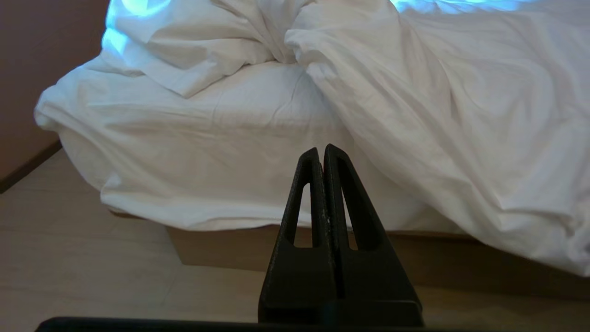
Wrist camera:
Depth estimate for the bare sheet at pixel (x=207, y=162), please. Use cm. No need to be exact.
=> 57 cm
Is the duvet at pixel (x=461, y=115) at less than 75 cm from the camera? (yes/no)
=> yes
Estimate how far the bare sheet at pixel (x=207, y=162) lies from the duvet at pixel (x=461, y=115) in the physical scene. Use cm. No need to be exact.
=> 43 cm
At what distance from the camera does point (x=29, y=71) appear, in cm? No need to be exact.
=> 128 cm
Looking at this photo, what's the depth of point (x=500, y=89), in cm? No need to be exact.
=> 41 cm
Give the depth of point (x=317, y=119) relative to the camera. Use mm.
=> 491 mm
